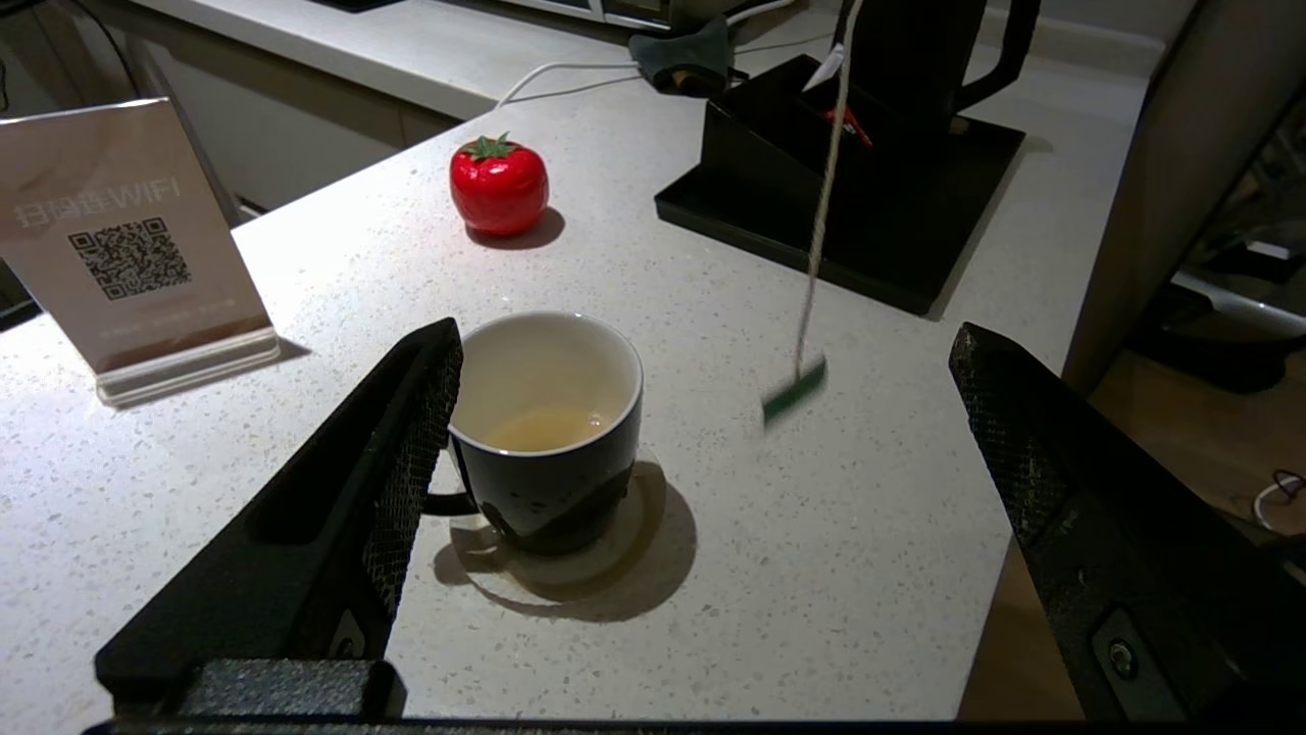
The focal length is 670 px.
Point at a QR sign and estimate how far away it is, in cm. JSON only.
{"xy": [129, 253], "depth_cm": 37.6}
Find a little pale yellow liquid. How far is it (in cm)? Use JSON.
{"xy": [546, 427], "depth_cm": 34.8}
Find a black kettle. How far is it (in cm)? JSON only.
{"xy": [913, 34], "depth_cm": 58.0}
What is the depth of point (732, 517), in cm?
36.2
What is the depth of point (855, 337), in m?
0.473
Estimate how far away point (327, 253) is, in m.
0.523
